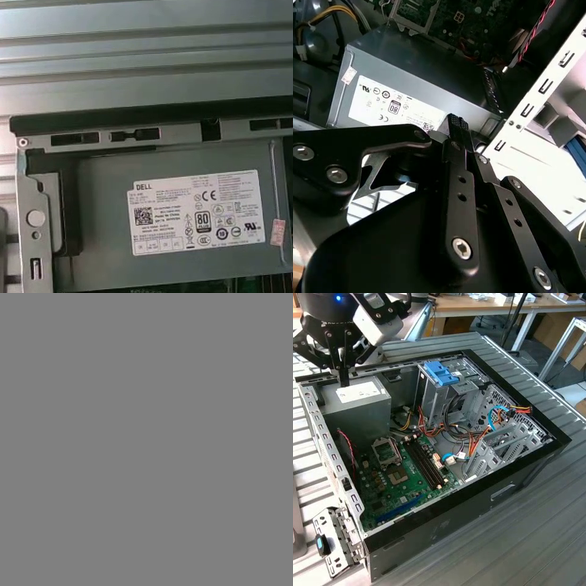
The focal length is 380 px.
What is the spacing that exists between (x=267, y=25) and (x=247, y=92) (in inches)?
2.99

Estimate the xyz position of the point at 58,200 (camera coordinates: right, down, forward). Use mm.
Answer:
(-48, 29, 199)

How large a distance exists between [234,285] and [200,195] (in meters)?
0.168

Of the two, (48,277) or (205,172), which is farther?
(205,172)

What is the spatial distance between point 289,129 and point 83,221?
0.421ft

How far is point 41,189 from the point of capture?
0.653 ft

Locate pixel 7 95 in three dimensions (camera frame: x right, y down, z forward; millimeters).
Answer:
(-142, -52, 375)

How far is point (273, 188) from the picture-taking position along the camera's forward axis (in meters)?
0.222

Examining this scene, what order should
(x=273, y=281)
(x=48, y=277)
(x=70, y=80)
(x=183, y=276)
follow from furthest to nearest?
1. (x=70, y=80)
2. (x=273, y=281)
3. (x=183, y=276)
4. (x=48, y=277)

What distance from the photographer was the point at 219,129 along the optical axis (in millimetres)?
213

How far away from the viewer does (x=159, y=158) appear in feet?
0.716

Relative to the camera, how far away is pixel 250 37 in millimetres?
400

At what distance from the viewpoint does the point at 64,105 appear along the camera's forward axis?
37.8cm

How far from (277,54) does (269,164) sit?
216mm

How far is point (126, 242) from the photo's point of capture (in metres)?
0.212

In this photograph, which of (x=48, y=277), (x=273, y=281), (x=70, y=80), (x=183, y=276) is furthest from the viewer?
(x=70, y=80)

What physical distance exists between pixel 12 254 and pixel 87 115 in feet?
0.721

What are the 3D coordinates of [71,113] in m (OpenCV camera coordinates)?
(-0.042, -0.018, 0.207)

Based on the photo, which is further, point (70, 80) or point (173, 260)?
point (70, 80)

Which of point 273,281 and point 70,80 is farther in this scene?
point 70,80

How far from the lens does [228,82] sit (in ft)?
1.288

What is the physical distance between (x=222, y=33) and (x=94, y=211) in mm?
265

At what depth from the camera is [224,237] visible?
21.7cm
